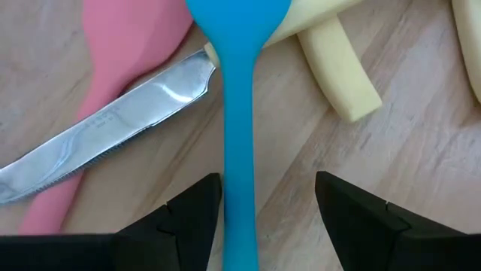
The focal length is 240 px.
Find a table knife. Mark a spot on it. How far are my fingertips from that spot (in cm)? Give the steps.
Where the fingertips would meet: pixel (265, 180), depth ~ 11.0 cm
Table knife: pixel (113, 123), depth ~ 7.8 cm
Forward = object depth - fingertip depth = 7.8 - 11.0 = -3.2 cm
Right of the fingertips ~ -5.2 cm
Down from the fingertips ~ -2.4 cm
Total distance = sqrt(forward**2 + right**2 + down**2) = sqrt((-3.2)**2 + (-5.2)**2 + (-2.4)**2) = 6.6 cm
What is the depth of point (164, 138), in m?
0.086
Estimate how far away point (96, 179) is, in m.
0.081
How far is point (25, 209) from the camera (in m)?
0.079
